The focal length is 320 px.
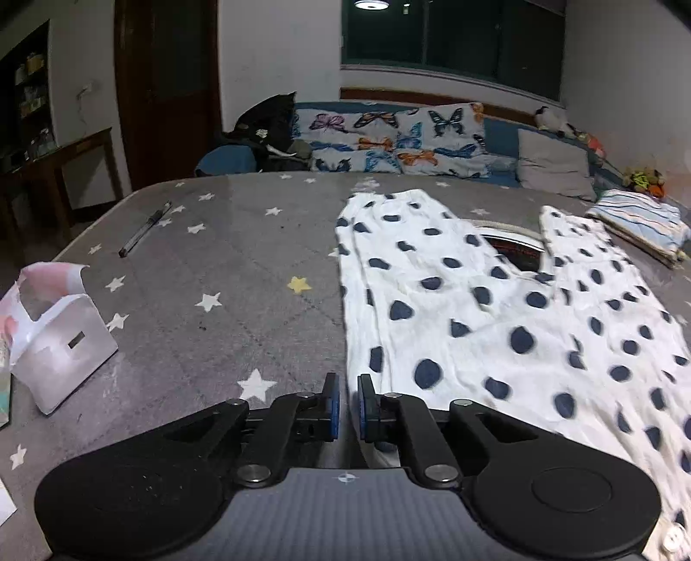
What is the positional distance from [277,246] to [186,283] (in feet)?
0.327

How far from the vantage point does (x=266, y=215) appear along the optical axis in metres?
0.383

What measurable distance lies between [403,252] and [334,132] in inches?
62.86

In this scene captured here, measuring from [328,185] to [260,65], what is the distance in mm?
1837

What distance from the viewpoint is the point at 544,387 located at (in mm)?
181

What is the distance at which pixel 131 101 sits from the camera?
1668mm

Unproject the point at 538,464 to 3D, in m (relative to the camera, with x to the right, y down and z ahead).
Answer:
(0.042, 0.036, 0.054)

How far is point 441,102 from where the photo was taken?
2025 millimetres

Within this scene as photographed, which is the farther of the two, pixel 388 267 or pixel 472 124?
pixel 472 124

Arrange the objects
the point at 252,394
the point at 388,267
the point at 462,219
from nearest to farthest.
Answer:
the point at 252,394
the point at 388,267
the point at 462,219

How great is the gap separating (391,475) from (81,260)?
44.3cm

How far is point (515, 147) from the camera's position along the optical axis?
1.704m

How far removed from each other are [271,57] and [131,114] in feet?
3.893

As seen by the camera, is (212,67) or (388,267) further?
(212,67)

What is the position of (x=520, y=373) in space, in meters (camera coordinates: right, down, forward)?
(0.119, 0.051, 0.193)

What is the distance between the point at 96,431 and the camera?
0.146 metres

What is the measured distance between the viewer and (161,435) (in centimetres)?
6.7

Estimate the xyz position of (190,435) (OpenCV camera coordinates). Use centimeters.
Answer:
(-4.3, 3.7, 7.4)

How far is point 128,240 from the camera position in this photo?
1.121ft

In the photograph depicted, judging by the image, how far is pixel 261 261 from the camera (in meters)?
0.298

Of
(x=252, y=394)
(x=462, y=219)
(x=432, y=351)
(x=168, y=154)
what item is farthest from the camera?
(x=168, y=154)

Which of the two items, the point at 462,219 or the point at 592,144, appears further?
the point at 592,144

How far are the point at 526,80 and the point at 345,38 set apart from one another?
167.0 centimetres
